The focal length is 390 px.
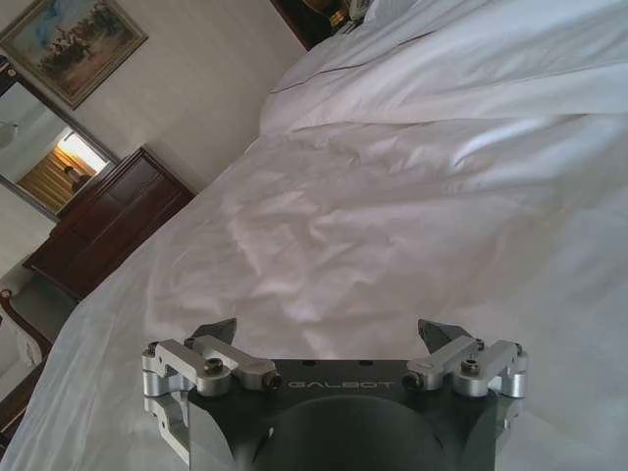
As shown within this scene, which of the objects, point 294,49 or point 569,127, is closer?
point 569,127

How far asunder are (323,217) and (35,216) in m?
3.237

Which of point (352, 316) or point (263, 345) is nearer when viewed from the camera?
point (352, 316)

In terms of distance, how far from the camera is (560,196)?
336 millimetres

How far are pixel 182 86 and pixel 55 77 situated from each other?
2.909 ft

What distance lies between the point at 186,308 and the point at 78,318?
83.3cm

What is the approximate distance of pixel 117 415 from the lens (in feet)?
1.958

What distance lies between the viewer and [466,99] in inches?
19.32

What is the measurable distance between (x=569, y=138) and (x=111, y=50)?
332.2cm

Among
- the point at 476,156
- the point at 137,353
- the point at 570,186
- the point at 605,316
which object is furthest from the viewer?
the point at 137,353

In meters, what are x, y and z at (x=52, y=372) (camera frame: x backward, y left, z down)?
(-1.063, 0.718, 0.372)

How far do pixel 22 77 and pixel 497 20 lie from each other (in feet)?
10.898

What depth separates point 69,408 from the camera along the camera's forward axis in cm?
75.7

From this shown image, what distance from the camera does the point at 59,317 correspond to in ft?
9.205

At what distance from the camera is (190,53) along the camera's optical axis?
10.037 ft

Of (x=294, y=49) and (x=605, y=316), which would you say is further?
(x=294, y=49)

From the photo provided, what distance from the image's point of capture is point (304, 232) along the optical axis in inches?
23.29

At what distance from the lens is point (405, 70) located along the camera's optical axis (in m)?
0.602

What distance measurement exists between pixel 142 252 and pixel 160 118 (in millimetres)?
2174

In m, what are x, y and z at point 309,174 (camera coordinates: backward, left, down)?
(-0.762, 0.001, -0.128)

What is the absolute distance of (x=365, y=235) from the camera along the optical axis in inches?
19.21

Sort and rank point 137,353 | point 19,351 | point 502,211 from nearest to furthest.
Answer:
point 502,211 → point 137,353 → point 19,351

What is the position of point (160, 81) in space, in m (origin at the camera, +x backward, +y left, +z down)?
(-3.043, 1.191, -1.254)
